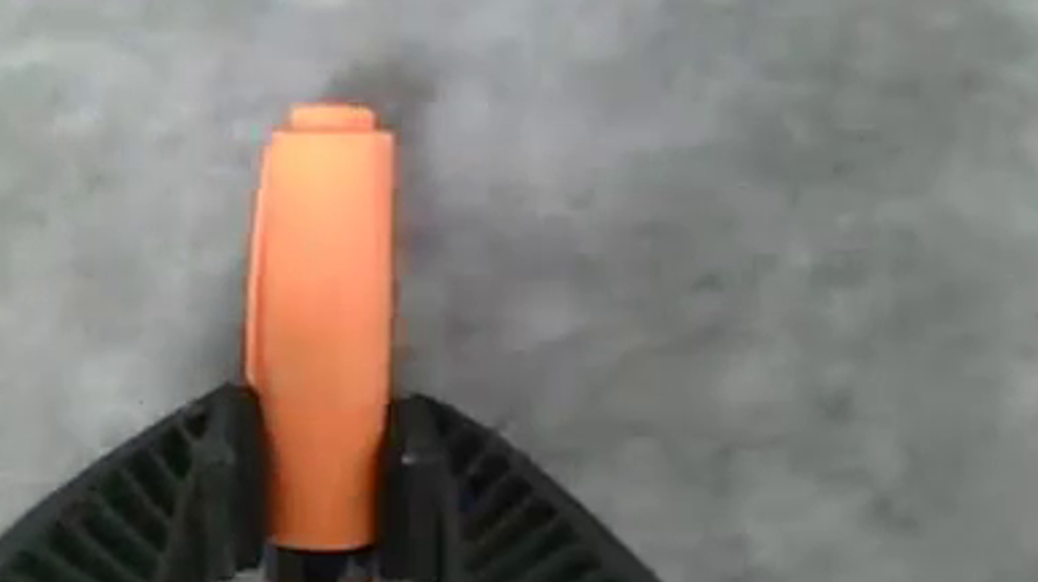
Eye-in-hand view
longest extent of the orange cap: 4.3 centimetres.
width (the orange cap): 1.4 centimetres.
